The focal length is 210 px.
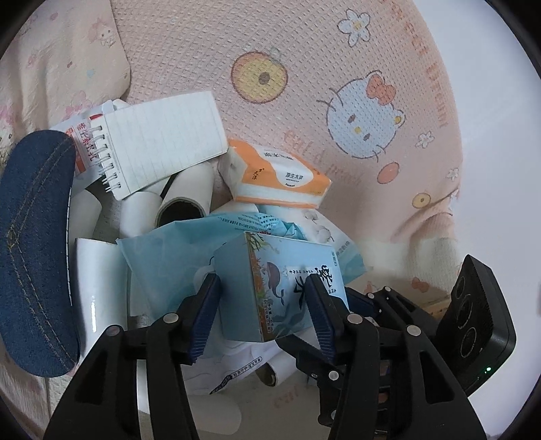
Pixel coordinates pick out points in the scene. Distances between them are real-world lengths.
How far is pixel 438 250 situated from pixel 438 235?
0.043m

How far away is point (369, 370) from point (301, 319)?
6.7 cm

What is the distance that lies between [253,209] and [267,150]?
70mm

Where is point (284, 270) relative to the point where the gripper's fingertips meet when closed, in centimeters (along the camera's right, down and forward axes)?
(1.0, -0.9, -1.3)

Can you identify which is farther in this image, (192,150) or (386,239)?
(386,239)

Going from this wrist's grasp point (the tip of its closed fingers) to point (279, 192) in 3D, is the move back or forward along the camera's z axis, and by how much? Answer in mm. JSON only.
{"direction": "forward", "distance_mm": 74}

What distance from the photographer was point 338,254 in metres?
0.215

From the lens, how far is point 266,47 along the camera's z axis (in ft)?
0.534

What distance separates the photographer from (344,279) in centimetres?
21.2

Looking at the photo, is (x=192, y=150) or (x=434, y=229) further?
(x=434, y=229)

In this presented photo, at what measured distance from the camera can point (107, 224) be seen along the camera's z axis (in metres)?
0.140

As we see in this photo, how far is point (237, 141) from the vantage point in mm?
227

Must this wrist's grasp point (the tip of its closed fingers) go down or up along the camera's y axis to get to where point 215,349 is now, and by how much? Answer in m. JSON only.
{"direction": "down", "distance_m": 0.042}

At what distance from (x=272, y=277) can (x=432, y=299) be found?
0.598 meters

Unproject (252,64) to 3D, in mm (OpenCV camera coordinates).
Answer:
(-16, -173, 174)

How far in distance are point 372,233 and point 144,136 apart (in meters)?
0.536

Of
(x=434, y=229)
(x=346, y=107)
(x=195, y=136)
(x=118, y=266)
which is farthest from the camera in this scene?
(x=434, y=229)

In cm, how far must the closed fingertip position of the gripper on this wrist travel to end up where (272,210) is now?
11.3

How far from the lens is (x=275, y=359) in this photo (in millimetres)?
165

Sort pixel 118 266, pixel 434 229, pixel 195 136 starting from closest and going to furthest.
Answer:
1. pixel 118 266
2. pixel 195 136
3. pixel 434 229

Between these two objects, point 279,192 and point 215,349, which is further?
point 279,192

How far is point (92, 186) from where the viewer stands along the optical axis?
119mm

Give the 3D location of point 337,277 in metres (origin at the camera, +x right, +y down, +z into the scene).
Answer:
(0.053, 0.039, 0.146)

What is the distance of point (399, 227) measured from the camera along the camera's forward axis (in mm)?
522

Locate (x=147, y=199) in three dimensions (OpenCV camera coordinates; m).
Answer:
(-0.095, -0.021, 0.145)

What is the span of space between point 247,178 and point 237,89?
0.363 ft

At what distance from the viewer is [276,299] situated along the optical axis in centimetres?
10.7
